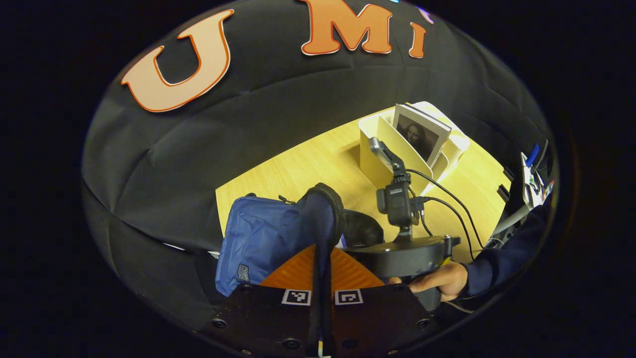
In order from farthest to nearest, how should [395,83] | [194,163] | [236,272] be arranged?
1. [395,83]
2. [194,163]
3. [236,272]

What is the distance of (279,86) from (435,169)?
54.4 centimetres

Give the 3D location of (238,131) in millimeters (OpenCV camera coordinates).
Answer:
(-251, -181, 441)

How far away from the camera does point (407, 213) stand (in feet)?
0.566

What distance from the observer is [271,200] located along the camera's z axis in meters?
0.406

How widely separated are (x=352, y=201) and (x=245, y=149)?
0.419 m

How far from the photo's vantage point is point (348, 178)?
533 mm

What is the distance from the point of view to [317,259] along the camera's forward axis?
11.2cm

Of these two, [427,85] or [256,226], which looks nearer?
[256,226]

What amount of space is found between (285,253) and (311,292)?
0.970 ft

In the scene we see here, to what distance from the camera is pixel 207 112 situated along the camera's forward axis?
0.330 meters

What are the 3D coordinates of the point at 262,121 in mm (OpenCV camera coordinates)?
(-177, -219, 459)

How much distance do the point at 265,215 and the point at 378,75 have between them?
0.706 metres

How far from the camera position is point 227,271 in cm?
27.8

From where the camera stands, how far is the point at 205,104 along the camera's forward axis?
304 mm

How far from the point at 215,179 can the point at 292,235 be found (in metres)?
0.418

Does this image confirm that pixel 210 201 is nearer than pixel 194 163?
No

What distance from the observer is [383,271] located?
10.7 centimetres

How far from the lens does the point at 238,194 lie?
0.567 m

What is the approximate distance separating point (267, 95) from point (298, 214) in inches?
15.32

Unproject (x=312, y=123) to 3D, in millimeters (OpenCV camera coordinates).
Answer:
(-16, -255, 585)

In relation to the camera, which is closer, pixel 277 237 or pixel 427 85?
pixel 277 237

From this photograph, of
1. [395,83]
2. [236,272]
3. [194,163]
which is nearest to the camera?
[236,272]
